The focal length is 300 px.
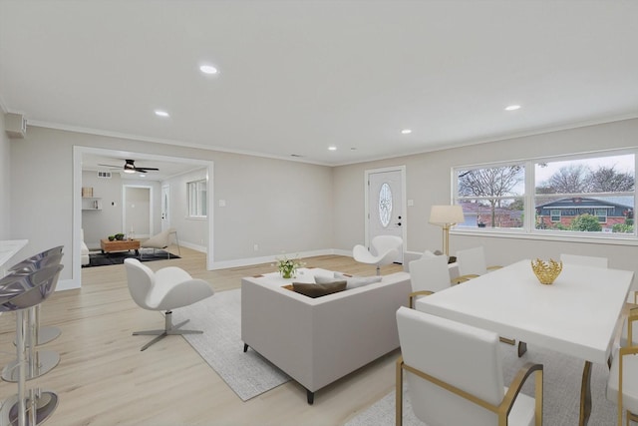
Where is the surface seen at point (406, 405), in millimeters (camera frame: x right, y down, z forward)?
(535, 1179, 1813)

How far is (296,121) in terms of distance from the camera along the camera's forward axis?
4.13m

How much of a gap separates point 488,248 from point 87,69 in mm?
5910

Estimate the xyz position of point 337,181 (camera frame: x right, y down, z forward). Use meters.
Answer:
(0.49, -0.85, 7.88)

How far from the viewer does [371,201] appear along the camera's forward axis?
707 centimetres

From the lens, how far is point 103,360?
2371 millimetres

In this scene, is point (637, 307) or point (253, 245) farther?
point (253, 245)

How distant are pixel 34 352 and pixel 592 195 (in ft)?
21.5

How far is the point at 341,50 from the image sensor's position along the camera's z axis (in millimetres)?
2297

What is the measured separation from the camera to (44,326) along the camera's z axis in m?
2.98

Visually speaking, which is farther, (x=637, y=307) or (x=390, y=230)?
(x=390, y=230)

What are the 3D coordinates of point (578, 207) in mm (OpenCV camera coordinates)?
(3837, -88, 4371)

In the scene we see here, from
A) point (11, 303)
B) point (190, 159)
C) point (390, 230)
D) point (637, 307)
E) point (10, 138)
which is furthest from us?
point (390, 230)

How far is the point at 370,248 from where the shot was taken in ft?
23.2

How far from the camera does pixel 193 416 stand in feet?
5.71

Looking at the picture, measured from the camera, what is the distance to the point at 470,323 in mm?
1404

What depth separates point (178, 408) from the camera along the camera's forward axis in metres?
1.81

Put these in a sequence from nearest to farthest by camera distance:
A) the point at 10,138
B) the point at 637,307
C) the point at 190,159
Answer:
the point at 637,307, the point at 10,138, the point at 190,159

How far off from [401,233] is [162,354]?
509 cm

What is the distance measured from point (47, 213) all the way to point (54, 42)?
10.3 ft

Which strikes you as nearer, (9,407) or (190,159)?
(9,407)

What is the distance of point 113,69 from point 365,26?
220cm

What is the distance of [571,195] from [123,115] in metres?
6.43
